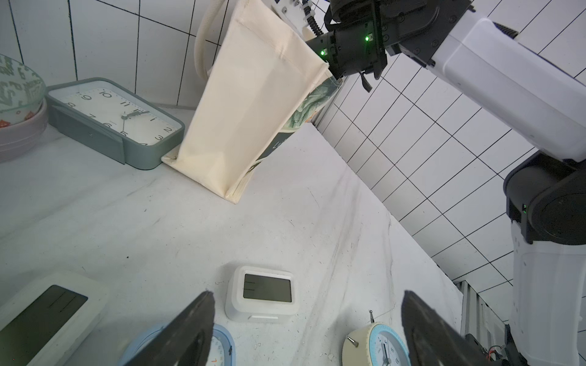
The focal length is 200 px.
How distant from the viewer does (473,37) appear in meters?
0.21

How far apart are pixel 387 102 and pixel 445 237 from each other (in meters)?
0.43

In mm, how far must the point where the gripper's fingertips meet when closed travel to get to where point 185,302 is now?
205

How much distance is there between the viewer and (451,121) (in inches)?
22.71

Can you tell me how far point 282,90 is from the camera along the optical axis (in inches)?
9.95

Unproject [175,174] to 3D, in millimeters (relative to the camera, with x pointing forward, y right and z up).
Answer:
(330, -206, 13)

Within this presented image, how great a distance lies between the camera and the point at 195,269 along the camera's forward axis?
0.848ft

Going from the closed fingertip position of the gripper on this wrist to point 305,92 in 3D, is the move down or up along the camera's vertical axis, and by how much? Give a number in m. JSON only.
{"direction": "up", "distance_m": 0.156}

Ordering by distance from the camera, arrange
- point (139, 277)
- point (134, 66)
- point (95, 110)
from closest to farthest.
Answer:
1. point (139, 277)
2. point (95, 110)
3. point (134, 66)

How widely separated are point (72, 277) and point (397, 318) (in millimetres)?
456

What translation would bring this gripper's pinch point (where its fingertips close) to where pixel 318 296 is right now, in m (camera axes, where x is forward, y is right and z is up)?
(0.231, 0.024, -0.117)

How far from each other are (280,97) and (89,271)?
0.27 m

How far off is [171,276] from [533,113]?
42.4 centimetres

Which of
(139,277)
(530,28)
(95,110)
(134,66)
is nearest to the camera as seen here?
(139,277)

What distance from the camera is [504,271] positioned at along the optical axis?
1.791 ft

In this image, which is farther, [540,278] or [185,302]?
[540,278]

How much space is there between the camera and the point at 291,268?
332 mm

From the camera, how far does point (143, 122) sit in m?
0.32

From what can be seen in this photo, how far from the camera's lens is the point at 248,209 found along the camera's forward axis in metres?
0.36

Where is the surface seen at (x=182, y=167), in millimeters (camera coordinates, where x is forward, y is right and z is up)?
(322, -190, 23)

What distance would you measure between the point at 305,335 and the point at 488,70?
1.185ft

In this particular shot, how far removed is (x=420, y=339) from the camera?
0.08m

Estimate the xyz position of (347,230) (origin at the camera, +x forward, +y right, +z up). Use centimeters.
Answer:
(47.4, 10.3, -10.1)

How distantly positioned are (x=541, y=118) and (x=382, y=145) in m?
0.51

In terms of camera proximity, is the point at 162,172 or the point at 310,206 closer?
the point at 162,172

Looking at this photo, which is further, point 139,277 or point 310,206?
point 310,206

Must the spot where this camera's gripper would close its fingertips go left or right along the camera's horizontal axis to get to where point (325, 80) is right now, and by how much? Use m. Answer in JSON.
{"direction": "right", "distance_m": 0.028}
